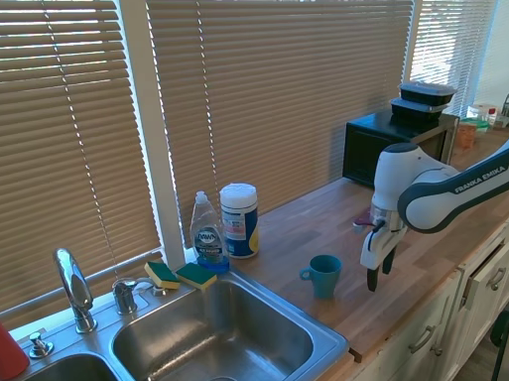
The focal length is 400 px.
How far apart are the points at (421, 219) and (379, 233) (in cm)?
14.2
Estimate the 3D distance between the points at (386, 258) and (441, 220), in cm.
30.1
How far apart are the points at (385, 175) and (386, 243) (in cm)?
16.1
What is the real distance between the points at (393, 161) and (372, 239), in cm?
16.8
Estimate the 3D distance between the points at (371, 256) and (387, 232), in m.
0.065
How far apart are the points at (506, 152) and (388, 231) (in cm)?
29.3
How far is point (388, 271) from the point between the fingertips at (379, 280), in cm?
4.0
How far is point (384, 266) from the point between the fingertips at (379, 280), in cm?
4.3
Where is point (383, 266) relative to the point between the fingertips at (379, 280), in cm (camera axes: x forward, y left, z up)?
2.3, -1.6, 3.3
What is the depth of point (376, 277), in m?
0.937
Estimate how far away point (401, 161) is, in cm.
79.7
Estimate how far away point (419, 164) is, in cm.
80.0
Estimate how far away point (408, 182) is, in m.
0.817
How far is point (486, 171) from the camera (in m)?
0.662
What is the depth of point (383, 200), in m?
0.853
